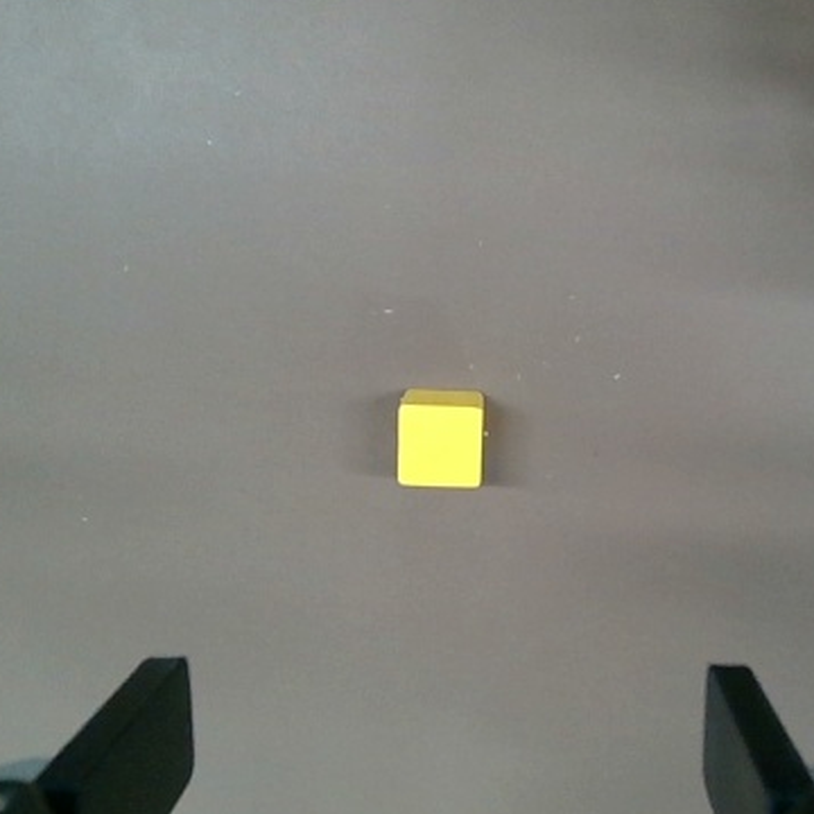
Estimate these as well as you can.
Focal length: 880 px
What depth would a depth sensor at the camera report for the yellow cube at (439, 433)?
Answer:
around 518 mm
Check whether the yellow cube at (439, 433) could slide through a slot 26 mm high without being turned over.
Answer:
no
